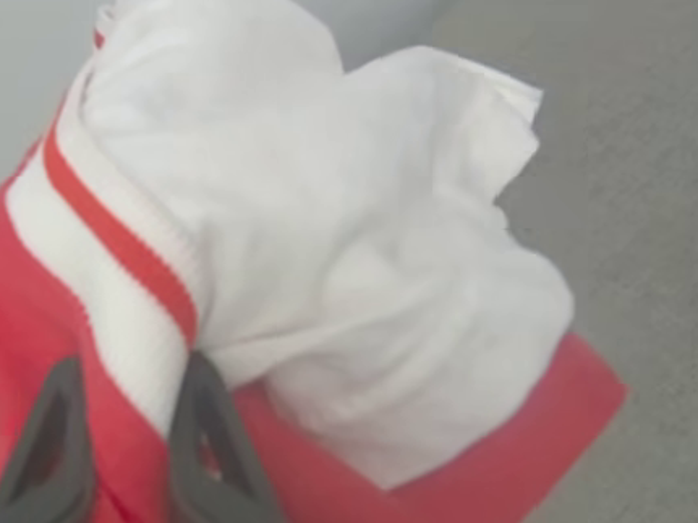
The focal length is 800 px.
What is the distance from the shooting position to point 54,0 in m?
0.450

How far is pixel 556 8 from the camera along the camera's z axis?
0.596 m

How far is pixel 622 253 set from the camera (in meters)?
0.471

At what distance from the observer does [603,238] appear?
47.8 centimetres

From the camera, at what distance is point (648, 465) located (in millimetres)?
397
